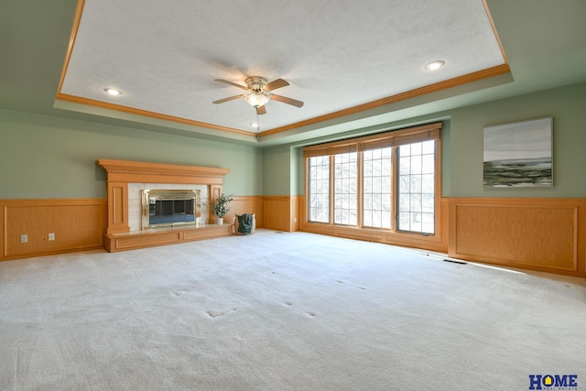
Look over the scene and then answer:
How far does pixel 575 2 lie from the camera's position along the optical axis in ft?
6.08

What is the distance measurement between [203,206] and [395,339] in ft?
18.1

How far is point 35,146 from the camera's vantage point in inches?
174

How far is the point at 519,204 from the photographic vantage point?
3.69m

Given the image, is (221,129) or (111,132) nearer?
(111,132)

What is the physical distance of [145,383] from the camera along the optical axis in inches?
58.2

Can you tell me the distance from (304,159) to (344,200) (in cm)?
165

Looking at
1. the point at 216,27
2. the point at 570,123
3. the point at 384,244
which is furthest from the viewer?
the point at 384,244

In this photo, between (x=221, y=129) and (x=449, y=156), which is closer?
(x=449, y=156)

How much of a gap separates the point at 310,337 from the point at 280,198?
18.0 feet

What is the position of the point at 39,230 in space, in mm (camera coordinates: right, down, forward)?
(-4340, 596, 4465)

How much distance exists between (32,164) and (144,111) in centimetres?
200

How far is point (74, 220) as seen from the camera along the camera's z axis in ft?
15.7

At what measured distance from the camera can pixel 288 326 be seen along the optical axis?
2111 mm

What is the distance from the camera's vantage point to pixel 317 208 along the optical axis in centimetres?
702

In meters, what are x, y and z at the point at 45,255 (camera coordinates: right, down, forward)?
(-4.24, 1.03, 4.46)

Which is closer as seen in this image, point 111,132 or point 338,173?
point 111,132

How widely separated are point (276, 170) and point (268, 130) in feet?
4.24

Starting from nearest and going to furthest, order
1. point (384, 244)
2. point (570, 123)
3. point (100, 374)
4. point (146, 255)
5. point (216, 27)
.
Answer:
point (100, 374), point (216, 27), point (570, 123), point (146, 255), point (384, 244)

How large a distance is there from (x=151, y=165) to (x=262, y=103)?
3179mm

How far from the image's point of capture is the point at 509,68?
2967 millimetres

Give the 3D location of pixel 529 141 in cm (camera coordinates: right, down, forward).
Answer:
(325, -74, 357)

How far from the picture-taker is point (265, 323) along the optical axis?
7.08ft
